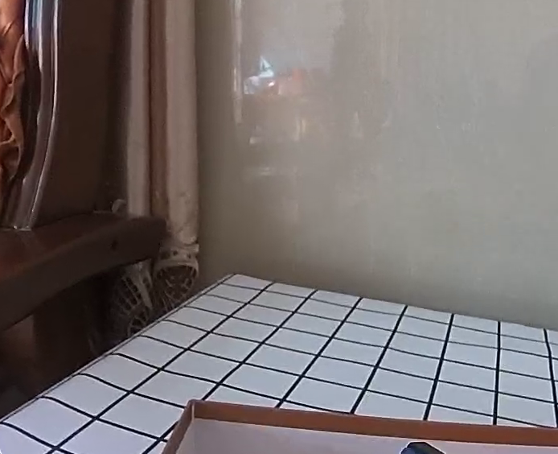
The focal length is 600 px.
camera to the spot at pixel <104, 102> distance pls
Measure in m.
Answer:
0.594 meters.
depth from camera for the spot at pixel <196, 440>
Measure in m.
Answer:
0.285 meters.
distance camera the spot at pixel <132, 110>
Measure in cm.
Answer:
62.9 centimeters.
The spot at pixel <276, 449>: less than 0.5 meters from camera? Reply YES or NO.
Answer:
YES.
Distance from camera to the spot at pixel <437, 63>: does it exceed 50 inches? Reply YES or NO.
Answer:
NO.
